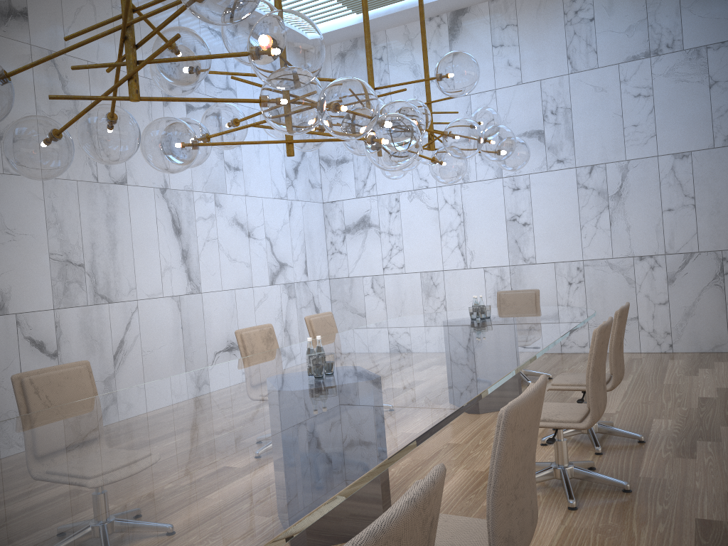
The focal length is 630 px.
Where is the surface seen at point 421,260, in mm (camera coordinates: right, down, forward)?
(869, -189, 9568)

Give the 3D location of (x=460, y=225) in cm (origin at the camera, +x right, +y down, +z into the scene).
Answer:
(141, -69, 925)

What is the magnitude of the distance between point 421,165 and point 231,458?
310 inches

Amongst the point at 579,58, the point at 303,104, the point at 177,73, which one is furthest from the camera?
the point at 579,58

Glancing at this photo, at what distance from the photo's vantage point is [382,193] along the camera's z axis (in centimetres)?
982

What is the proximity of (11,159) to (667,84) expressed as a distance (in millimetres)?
7653

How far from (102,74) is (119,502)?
236 inches

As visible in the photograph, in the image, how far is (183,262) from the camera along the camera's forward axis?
7484 millimetres

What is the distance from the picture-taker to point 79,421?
2.81m

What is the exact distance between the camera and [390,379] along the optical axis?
3.22 metres

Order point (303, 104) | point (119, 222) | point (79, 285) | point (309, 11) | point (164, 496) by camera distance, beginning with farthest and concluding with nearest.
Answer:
point (309, 11) → point (119, 222) → point (79, 285) → point (303, 104) → point (164, 496)

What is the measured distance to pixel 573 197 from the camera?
8.48 m

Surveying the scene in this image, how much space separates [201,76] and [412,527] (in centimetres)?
257

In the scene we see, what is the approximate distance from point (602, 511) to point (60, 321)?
16.4 feet

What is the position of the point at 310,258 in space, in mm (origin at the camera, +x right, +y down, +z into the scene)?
(-843, -229, 9900)

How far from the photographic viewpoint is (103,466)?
208 cm

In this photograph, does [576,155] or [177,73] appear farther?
[576,155]

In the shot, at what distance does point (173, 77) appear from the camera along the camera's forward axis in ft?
10.00

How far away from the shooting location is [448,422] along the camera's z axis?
2350 mm

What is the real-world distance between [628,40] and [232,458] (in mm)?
7975

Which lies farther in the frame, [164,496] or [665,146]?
[665,146]

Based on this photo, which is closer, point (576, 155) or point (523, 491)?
point (523, 491)

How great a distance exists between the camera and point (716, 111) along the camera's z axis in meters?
7.65
